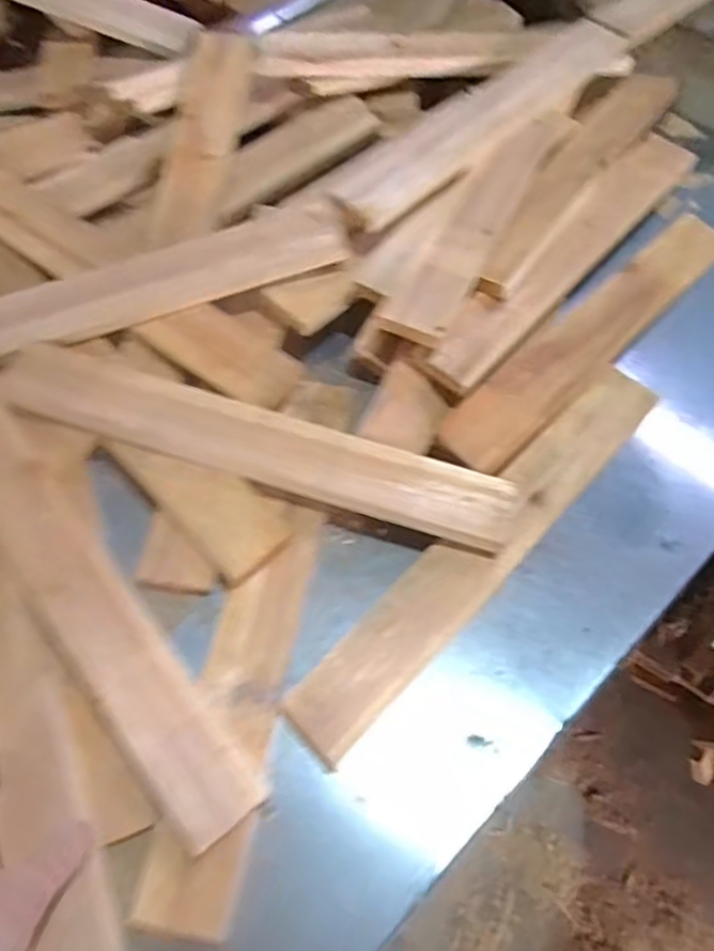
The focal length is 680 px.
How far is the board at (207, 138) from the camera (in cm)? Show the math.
Endpoints: (226, 31), (175, 243)
Actual size ≈ 26.2 cm
Size in pixels = sqrt((226 - 175)^2 + (243 - 31)^2) = 218 px
Distance from the camera = focal length * actual size / size in pixels = 680 * 26.2 / 218 = 81.7 cm
